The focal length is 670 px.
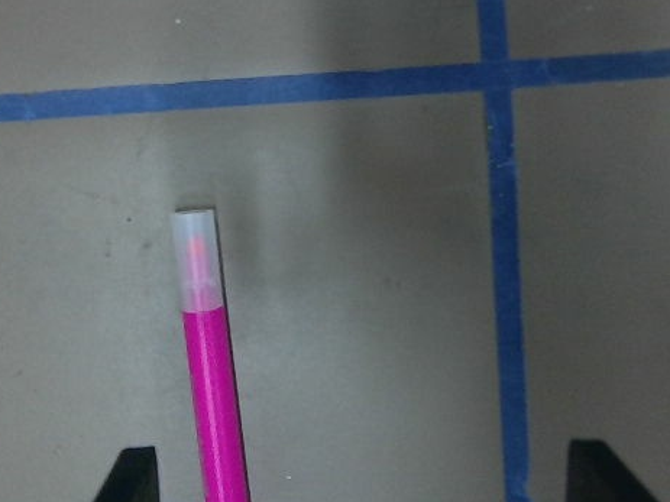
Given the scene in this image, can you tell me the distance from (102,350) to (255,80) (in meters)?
0.117

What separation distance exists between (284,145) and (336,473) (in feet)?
0.421

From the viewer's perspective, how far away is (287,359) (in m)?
0.258

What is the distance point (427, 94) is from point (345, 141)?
0.034 meters

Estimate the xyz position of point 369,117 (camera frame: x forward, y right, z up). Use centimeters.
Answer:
(24.4, 1.3, 4.9)

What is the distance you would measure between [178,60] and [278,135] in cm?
4.5

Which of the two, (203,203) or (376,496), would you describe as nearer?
(203,203)

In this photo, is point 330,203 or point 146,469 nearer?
point 146,469

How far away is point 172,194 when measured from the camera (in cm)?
24.5

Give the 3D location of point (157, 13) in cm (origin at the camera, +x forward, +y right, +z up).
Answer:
(23.4, -6.4, 8.5)

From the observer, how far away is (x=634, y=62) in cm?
24.4

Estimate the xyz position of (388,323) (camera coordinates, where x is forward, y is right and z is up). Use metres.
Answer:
(0.257, 0.020, -0.027)

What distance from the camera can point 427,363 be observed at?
0.260 meters

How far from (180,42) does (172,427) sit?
14.5 cm

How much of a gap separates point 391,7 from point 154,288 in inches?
5.32

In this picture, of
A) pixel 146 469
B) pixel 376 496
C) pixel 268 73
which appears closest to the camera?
pixel 146 469

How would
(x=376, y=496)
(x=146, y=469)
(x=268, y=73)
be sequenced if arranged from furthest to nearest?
(x=376, y=496) > (x=268, y=73) > (x=146, y=469)

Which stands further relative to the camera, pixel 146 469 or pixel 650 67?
pixel 650 67

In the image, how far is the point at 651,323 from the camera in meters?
0.261

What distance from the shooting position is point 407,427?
10.37 inches

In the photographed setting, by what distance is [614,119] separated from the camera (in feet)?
0.812

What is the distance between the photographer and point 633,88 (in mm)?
246

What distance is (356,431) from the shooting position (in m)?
0.263
